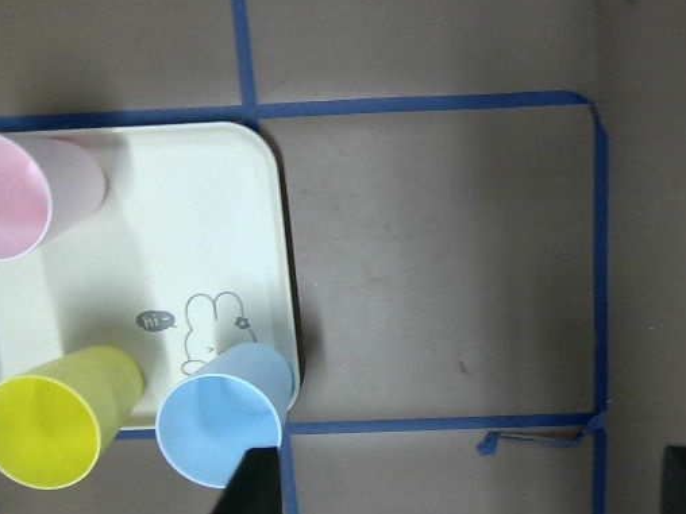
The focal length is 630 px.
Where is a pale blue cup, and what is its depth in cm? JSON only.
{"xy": [226, 410], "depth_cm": 45.6}
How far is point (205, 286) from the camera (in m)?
0.455
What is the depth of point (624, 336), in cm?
46.1
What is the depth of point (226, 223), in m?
0.445
